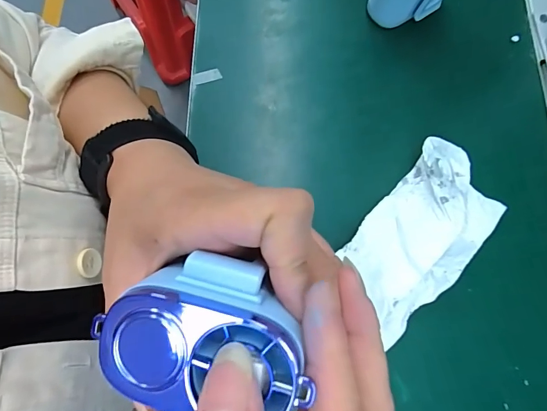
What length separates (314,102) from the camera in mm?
309

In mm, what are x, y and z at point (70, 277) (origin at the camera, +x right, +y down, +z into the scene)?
(-102, 35, 186)

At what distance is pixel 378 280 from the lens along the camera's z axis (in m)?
0.270

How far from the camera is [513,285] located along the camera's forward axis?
290 millimetres

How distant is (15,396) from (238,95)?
243 mm

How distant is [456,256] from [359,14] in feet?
0.721

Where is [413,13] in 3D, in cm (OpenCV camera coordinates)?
(11.6, -16.0, 30.9)

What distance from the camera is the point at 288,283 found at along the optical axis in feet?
0.430

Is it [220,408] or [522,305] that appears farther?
[522,305]

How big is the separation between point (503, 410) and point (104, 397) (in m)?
0.255

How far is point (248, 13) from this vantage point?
0.327m

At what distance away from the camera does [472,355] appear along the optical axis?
0.279 metres

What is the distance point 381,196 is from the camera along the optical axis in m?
0.290

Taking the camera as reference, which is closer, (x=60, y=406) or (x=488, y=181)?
(x=60, y=406)

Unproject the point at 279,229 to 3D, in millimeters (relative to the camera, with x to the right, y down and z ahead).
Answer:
(2, 8, 127)

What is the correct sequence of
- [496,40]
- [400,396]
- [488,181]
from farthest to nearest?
1. [496,40]
2. [488,181]
3. [400,396]

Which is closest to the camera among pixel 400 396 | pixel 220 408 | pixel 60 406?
pixel 220 408

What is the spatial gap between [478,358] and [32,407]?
273 mm

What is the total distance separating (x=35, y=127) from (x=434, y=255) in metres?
0.263

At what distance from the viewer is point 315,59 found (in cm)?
31.7

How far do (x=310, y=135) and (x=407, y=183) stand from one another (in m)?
0.083

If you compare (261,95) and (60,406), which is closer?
(60,406)

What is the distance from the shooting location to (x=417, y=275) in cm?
27.7
